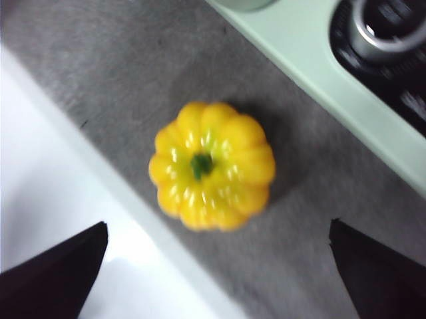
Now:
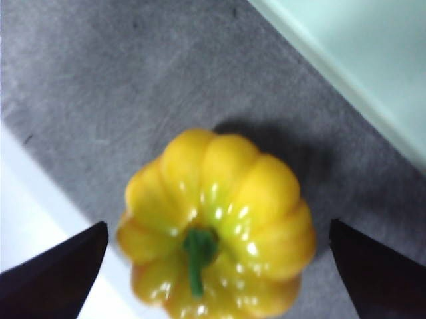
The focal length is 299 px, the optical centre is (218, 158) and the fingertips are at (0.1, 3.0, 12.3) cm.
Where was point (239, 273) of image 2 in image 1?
[226, 180]
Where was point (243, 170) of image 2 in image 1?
[225, 120]
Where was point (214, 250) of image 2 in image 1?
[210, 166]
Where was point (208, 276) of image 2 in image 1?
[207, 183]
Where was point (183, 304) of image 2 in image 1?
[191, 197]
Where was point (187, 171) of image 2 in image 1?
[191, 123]
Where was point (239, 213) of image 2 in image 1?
[222, 144]
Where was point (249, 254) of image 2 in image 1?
[231, 167]
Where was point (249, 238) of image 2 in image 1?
[230, 158]
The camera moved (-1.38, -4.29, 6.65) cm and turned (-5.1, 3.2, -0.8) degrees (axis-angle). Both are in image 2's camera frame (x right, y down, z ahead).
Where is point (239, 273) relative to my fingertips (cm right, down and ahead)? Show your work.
Same point in image 1: (226, 180)
Lens distortion: small
With the camera's turn undone = (226, 180) rotated by (5.1, -3.2, 0.8) degrees = (209, 153)
Parallax in y = 153 - 273 = -120 px
Pixels from centre = 153 - 158 = -5 px
Depth = (focal length * move down - pixels from centre * move ahead) / parallax = (299 * (-4.29) - (-5) * 6.65) / (-120) = (-1282.71 - (-33.25)) / (-120) = -1249.46 / (-120) = 10.4 cm
Right of the camera = (x - centre x) * depth / focal length = (239 - 218) * 10.4 / 299 = 0.7 cm
Down from the camera = (y - centre y) * depth / focal length = (273 - 158) * 10.4 / 299 = 4.0 cm
From the fingertips = (right, down, depth) - fingertips = (0.7, 4.0, 10.4) - (0.1, 3.0, 12.3) = (0.6, 1.0, -1.9) cm
Is that point where the fingertips would close? yes
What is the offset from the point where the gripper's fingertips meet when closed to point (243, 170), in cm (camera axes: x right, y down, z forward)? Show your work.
Same point in image 1: (225, 120)
Lens distortion: small
With the camera's turn undone = (225, 120) rotated by (5.1, -3.2, 0.8) degrees = (209, 93)
Parallax in y = 93 - 170 = -77 px
Pixels from centre = 93 - 158 = -65 px
Depth = (focal length * move down - pixels from centre * move ahead) / parallax = (299 * (-4.29) - (-65) * 6.65) / (-77) = (-1282.71 - (-432.25)) / (-77) = -850.46 / (-77) = 11.0 cm
Right of the camera = (x - centre x) * depth / focal length = (243 - 218) * 11.0 / 299 = 0.9 cm
Down from the camera = (y - centre y) * depth / focal length = (170 - 158) * 11.0 / 299 = 0.4 cm
From the fingertips = (right, down, depth) - fingertips = (0.9, 0.4, 11.0) - (0.1, 3.0, 12.3) = (0.8, -2.6, -1.3) cm
Is that point where the fingertips would close? no
